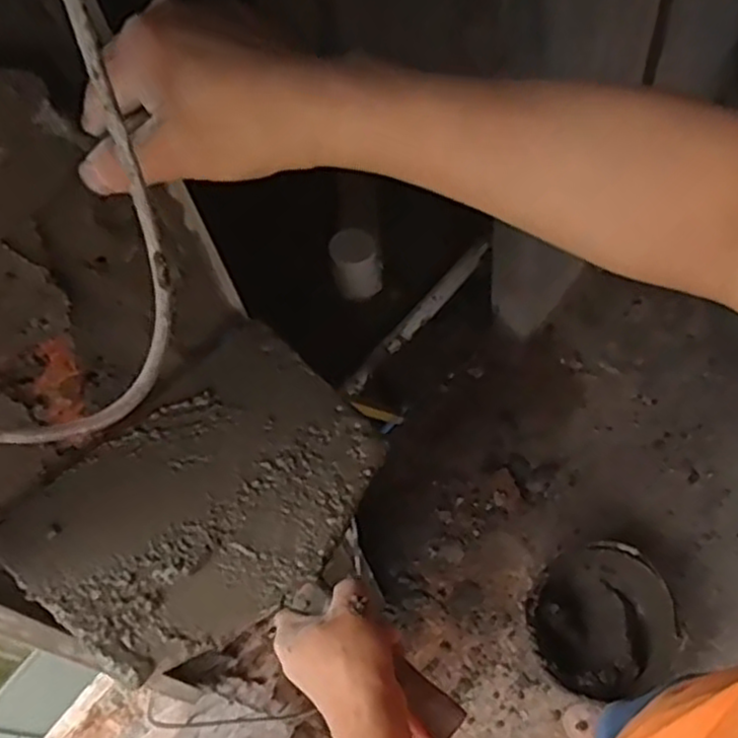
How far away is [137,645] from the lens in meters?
0.493

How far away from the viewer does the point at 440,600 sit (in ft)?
4.608

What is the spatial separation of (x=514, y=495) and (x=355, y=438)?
3.355ft

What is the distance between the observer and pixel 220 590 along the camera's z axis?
20.13 inches

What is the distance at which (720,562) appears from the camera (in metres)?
1.356

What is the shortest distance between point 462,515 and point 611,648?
40.4 centimetres

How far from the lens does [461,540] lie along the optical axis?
4.802 feet

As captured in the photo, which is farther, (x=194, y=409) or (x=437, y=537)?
(x=437, y=537)

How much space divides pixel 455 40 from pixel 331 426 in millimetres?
1621

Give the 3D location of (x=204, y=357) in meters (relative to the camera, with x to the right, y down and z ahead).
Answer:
(-0.124, -0.005, 0.592)

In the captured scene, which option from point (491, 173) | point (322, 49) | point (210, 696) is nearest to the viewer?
point (491, 173)

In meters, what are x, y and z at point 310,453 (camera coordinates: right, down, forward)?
(-0.042, 0.066, 0.552)

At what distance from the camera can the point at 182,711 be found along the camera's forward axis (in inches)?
35.62

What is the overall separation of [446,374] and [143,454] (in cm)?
121.8

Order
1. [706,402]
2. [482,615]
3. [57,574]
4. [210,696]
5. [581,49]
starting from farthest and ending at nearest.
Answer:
1. [706,402]
2. [482,615]
3. [581,49]
4. [210,696]
5. [57,574]

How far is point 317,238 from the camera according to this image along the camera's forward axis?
1.731 m

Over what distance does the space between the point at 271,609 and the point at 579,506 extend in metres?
1.095

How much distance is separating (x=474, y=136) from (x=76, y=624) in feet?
1.309

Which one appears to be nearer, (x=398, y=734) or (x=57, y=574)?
(x=398, y=734)

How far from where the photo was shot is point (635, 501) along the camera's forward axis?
145.4cm

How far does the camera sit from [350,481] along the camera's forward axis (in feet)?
1.775

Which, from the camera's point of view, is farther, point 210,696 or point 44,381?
point 210,696

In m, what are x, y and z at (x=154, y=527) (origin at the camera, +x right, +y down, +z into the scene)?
(-0.150, 0.116, 0.532)
